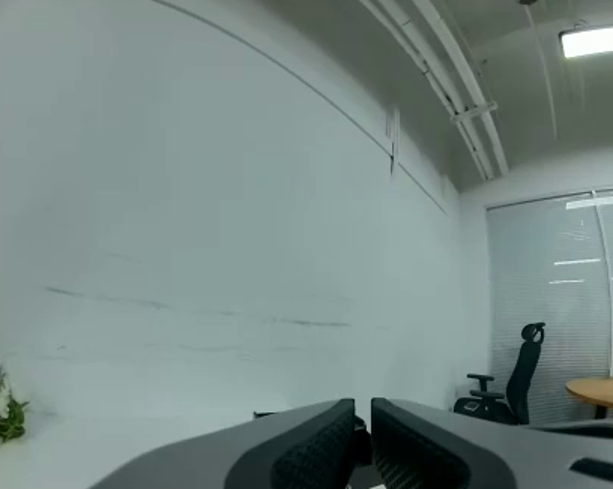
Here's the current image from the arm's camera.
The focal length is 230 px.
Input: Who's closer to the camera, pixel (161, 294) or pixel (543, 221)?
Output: pixel (161, 294)
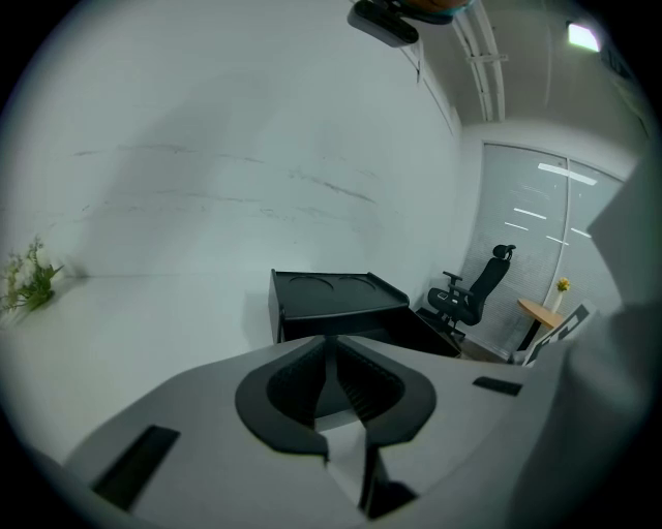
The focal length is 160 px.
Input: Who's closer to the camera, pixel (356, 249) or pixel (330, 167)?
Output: pixel (330, 167)
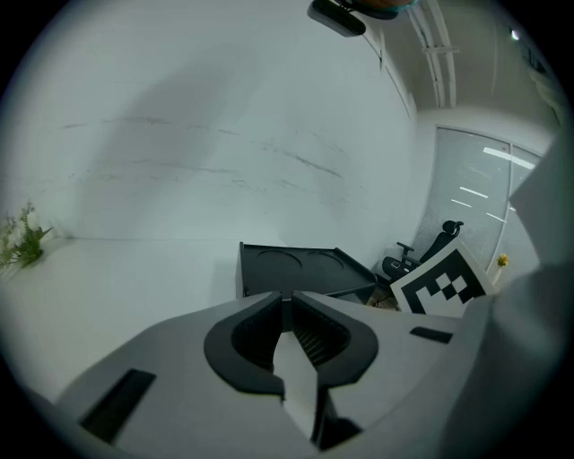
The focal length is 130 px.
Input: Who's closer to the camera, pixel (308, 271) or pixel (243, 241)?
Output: pixel (308, 271)
